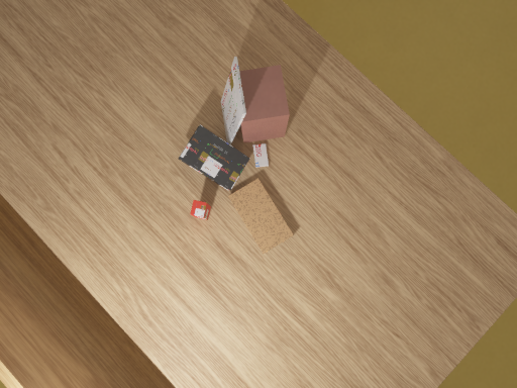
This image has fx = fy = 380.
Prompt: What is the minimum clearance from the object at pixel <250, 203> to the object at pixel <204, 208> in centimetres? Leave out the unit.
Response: 5

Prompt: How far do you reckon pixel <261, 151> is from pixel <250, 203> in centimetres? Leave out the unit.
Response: 14

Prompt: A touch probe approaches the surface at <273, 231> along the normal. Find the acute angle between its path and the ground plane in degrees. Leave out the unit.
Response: 90

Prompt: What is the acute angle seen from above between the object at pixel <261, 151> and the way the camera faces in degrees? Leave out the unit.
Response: 8

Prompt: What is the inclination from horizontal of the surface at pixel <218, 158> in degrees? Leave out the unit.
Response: 21

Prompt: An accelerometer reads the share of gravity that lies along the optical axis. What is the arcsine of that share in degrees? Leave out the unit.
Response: 81

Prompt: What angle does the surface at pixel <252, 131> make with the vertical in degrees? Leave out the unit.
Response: 0

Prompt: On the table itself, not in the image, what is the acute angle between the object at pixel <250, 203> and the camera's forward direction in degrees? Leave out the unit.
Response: 32

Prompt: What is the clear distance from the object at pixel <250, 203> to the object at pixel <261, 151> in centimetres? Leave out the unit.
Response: 3

